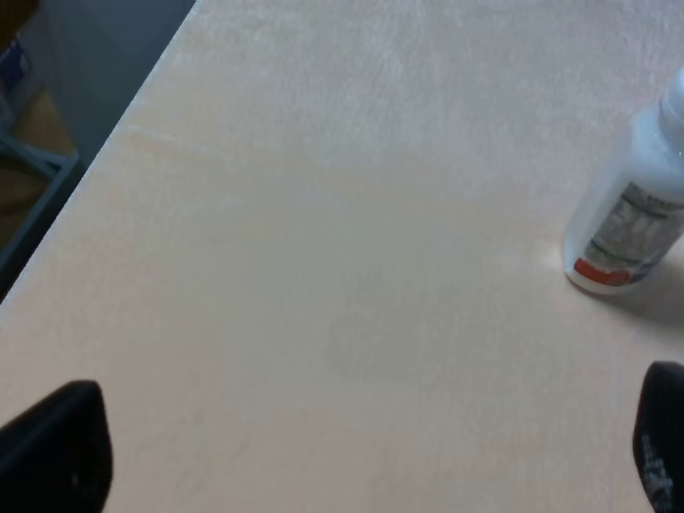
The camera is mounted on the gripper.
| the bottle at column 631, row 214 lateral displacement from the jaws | Right 0.16 m |
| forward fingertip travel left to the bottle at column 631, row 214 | 0.24 m |
